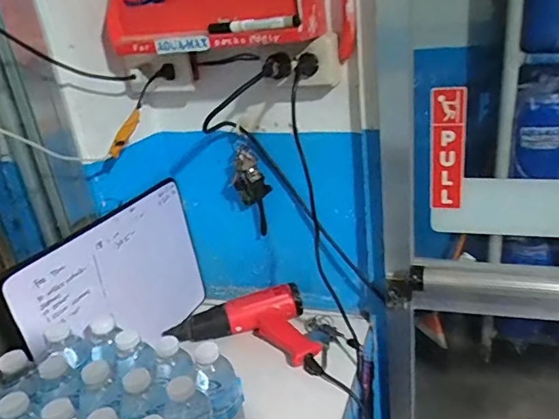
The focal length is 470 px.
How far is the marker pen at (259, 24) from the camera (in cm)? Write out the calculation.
Opposite edges: (207, 29), (300, 21)
Actual size across the view: about 13.0 cm
Size in the image = sqrt((300 - 207)^2 + (29 - 21)^2) = 93 px
Depth = focal length * actual size / size in the image = 470 * 13.0 / 93 = 65.7 cm
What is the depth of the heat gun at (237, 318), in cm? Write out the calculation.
Opposite edges: (163, 336), (298, 291)
Actual size across the view: about 27.9 cm
Size in the image = sqrt((298 - 163)^2 + (336 - 291)^2) = 142 px
Depth = focal length * actual size / size in the image = 470 * 27.9 / 142 = 92.3 cm
